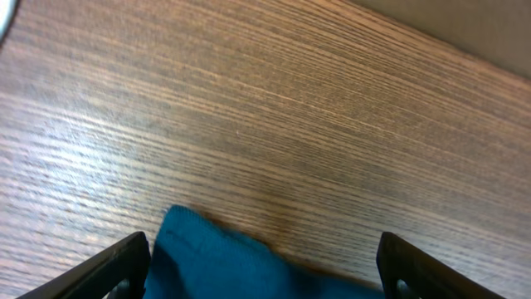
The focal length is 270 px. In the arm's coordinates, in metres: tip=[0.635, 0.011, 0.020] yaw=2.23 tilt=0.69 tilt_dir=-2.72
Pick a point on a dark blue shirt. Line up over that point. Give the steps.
Dark blue shirt: pixel (224, 266)
Going straight down, the gripper lands at: (251, 237)
Gap right in the image ≈ -0.011 m
Gap up in the image ≈ -0.011 m
Image right, in the arm's axes = (cos(yaw), sin(yaw)) = (cos(2.23), sin(2.23)) = (-0.612, 0.790)
Image up, in the arm's axes = (-sin(yaw), cos(yaw)) = (-0.790, -0.612)
Move = gap right × image right + gap up × image up = -0.011 × (-0.612, 0.790) + (-0.011) × (-0.790, -0.612) = (0.015, -0.002) m
Target = tip + move = (0.635, 0.011) + (0.015, -0.002) = (0.650, 0.009) m
Length of the move = √(0.015² + (-0.002)²) = 0.015 m
Lined up already (within 0.02 m)? 0.015 < 0.02, so yes
